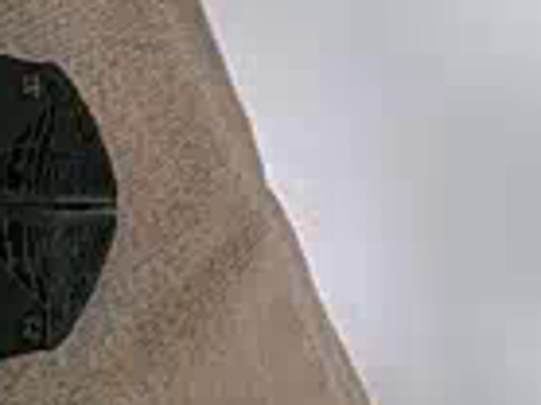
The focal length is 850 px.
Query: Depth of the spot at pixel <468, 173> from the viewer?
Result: It's roughly 0.381 m from the lens.
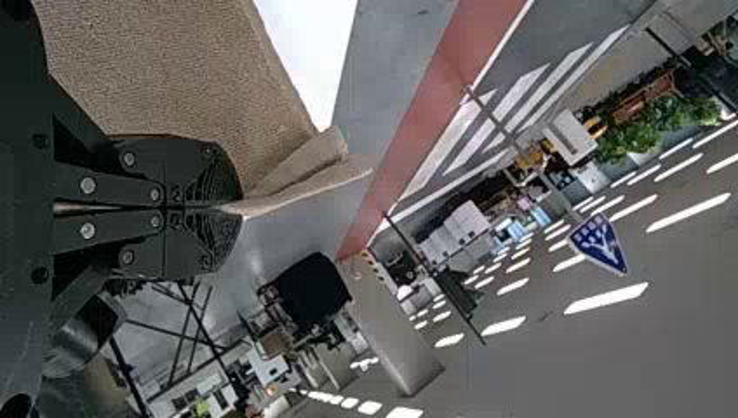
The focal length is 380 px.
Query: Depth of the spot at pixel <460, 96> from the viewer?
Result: It's roughly 3.632 m from the lens.
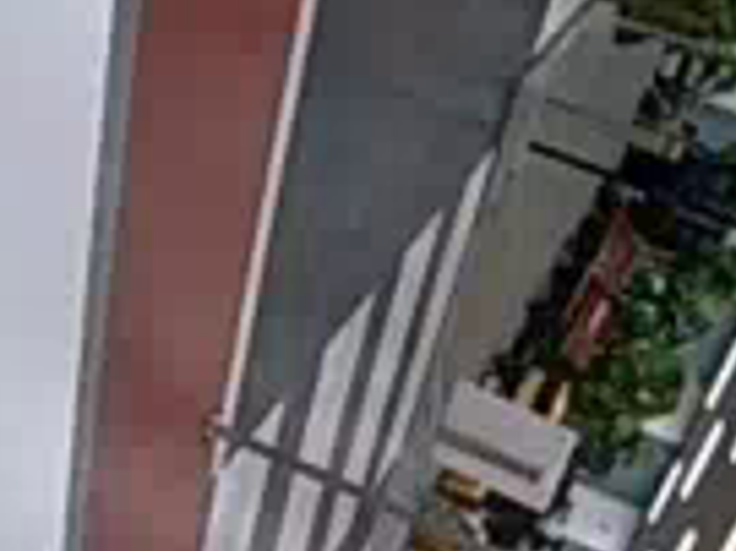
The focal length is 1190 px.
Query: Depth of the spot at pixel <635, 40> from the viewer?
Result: It's roughly 9.962 m from the lens.
